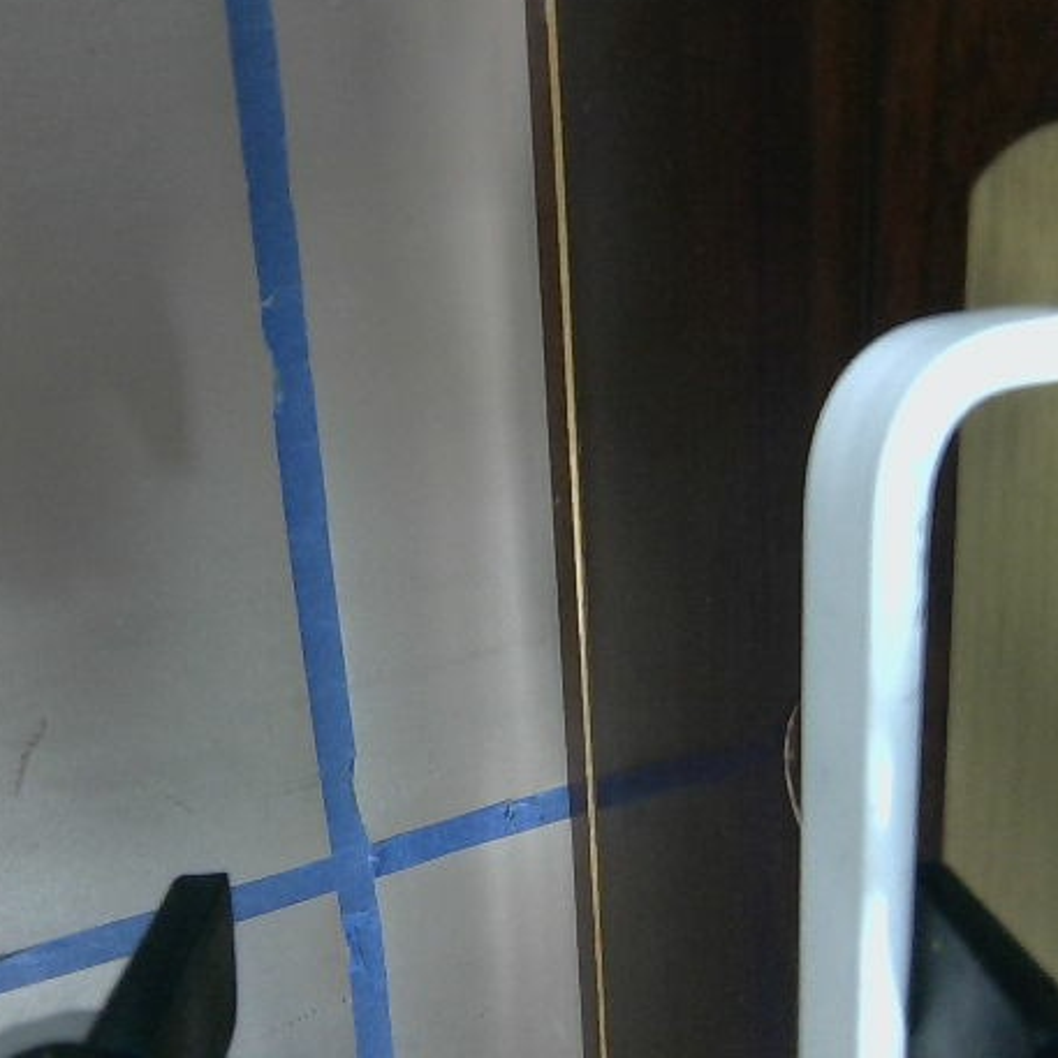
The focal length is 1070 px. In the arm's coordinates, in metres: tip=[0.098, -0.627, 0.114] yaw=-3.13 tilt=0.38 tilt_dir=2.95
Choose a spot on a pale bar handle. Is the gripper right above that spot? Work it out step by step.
Pale bar handle: pixel (871, 714)
Going straight down, the gripper lands at: (351, 659)
Offset right in the image ≈ 0.020 m
Offset up in the image ≈ 0.040 m, ignoring height (the point only appears below the landing spot because of the viewpoint)
Image right, in the arm's axes = (cos(yaw), sin(yaw)) = (cos(-3.13), sin(-3.13)) = (-1.000, -0.012)
Image up, in the arm's axes = (-sin(yaw), cos(yaw)) = (0.012, -1.000)
Move = offset right × image right + offset up × image up = 0.020 × (-1.000, -0.012) + 0.040 × (0.012, -1.000) = (-0.020, -0.040) m
Target = tip + move = (0.098, -0.627) + (-0.020, -0.040) = (0.078, -0.667) m
Distance to move = √((-0.020)² + (-0.040)²) = 0.045 m
Lined up (within 0.02 m)? 0.045 ≥ 0.02, so no
